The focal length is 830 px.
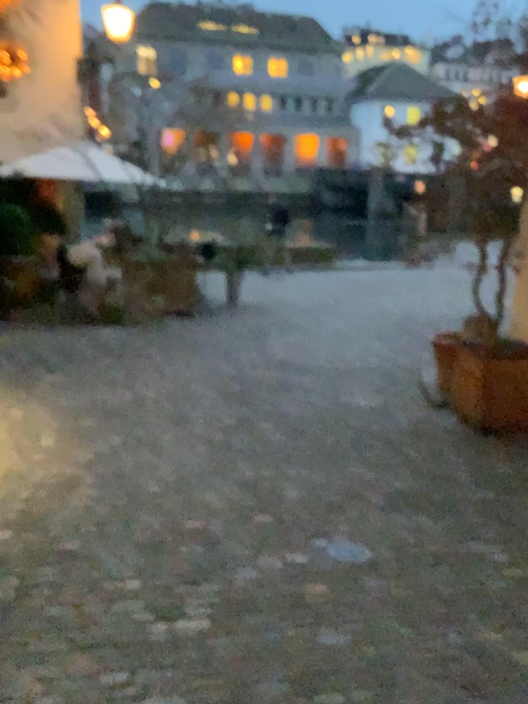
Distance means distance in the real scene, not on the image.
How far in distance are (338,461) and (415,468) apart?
1.43 ft

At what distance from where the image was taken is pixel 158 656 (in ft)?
8.55

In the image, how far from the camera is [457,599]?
10.1 ft

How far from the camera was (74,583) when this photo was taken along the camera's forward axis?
3.09 m

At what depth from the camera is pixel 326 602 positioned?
3011 mm

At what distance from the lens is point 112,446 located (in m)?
4.80

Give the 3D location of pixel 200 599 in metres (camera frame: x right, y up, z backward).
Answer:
(-0.22, -0.88, -3.01)

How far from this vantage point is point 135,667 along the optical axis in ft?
8.32

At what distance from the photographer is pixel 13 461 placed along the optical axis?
449 cm

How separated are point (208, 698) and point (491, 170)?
350 centimetres

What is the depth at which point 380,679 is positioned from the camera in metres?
2.51

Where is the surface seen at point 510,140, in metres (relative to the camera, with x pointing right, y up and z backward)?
(1.48, 1.27, -4.85)

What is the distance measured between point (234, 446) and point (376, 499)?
1105 millimetres

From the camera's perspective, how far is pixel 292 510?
3.95m

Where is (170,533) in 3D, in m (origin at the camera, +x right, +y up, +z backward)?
(-0.40, -0.78, -3.61)
